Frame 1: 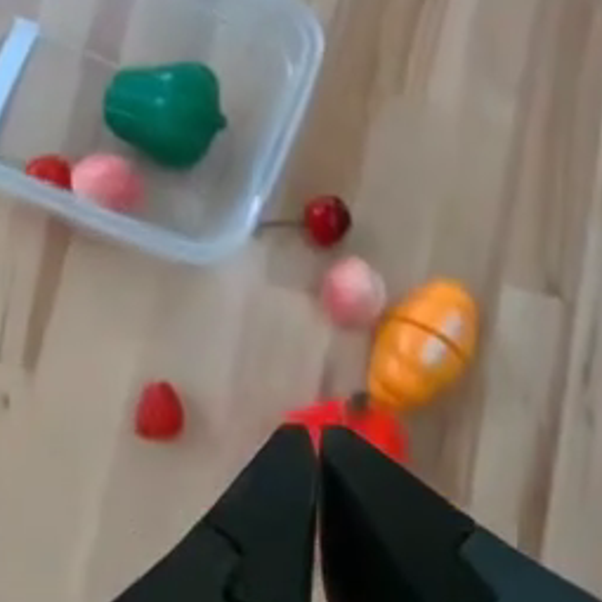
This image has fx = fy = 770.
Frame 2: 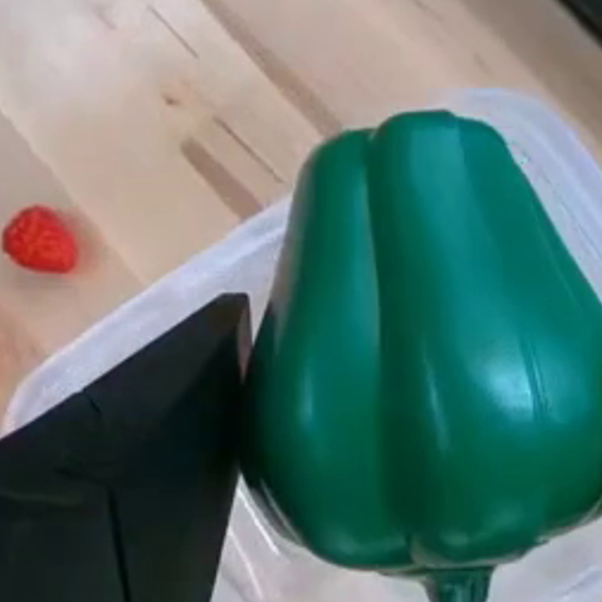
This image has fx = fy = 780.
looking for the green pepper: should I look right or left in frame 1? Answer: Left
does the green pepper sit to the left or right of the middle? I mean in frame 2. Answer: Right
